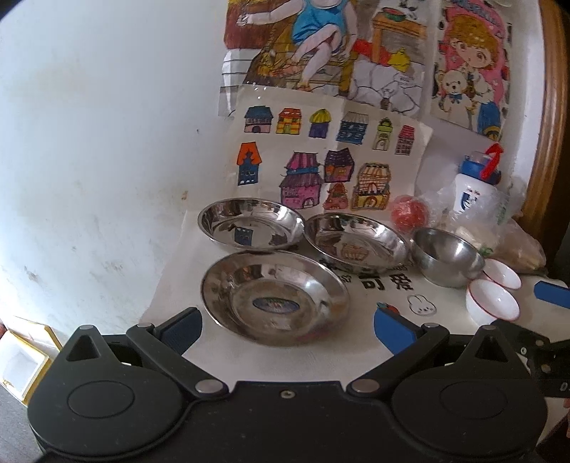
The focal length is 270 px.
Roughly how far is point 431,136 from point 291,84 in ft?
0.977

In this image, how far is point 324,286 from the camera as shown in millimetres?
297

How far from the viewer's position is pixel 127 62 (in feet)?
1.063

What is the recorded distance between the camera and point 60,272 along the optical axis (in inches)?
19.98

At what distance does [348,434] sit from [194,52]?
49.8cm

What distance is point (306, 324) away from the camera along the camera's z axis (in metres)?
0.252

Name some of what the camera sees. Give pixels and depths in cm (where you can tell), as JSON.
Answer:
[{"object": "steel bowl", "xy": [447, 262]}, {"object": "red ball", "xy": [408, 214], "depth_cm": 45.2}]

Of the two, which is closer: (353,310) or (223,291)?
(223,291)

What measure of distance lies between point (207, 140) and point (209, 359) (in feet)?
1.178

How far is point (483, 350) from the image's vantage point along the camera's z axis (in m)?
0.072

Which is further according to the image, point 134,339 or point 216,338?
point 216,338

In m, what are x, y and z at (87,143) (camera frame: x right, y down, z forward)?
(-0.390, -0.198, 0.382)

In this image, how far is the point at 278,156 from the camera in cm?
45.1

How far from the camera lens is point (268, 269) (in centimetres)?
31.6

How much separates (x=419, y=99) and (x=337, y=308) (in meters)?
0.432

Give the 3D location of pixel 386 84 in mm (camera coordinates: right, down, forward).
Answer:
(181, -294, 401)

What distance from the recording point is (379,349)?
23.7 centimetres

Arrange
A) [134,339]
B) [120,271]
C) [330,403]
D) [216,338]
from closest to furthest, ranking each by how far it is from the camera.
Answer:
[330,403] < [134,339] < [216,338] < [120,271]
